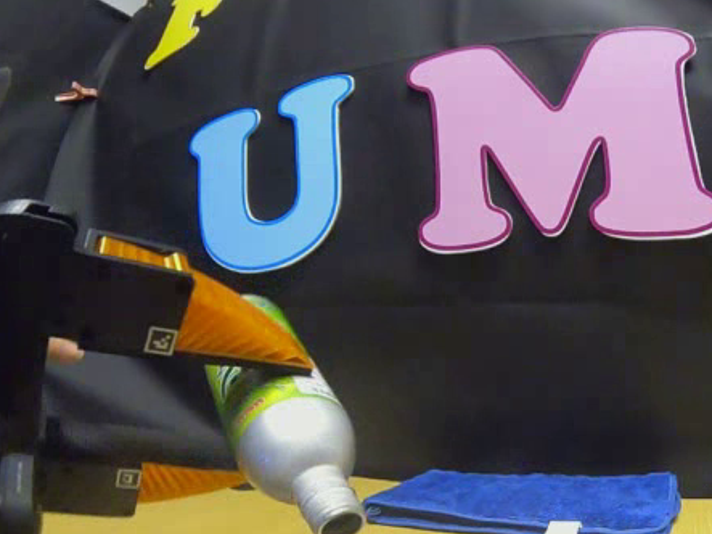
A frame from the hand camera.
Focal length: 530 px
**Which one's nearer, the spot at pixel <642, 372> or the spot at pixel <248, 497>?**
The spot at pixel <642, 372>

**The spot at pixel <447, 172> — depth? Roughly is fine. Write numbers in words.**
Six hundred twenty-nine millimetres

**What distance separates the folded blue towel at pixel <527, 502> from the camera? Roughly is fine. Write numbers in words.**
Four hundred seventy-four millimetres

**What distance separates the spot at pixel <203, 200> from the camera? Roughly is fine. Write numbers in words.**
Eight hundred eighty millimetres

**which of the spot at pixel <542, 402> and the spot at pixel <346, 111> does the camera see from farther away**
The spot at pixel <346, 111>

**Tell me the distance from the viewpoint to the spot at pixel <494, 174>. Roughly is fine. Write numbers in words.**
Six hundred millimetres

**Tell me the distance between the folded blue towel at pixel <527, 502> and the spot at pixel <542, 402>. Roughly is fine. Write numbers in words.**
One hundred forty-one millimetres

